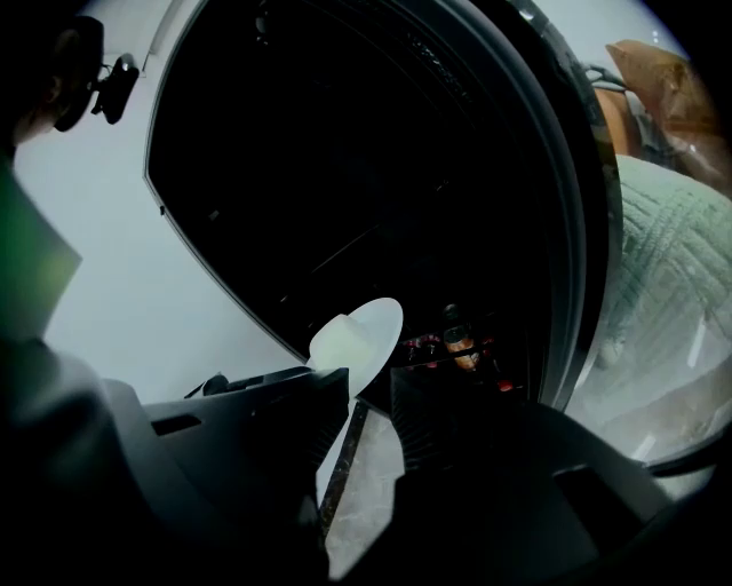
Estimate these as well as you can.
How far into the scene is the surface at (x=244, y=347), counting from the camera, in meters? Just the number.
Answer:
0.476
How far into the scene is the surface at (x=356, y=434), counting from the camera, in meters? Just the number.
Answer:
0.591
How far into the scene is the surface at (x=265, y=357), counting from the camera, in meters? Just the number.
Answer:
0.512
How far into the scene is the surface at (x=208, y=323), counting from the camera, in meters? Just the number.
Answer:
0.419
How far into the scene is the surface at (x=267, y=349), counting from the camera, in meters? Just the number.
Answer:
0.524
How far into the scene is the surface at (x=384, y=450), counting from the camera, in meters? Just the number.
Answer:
0.570
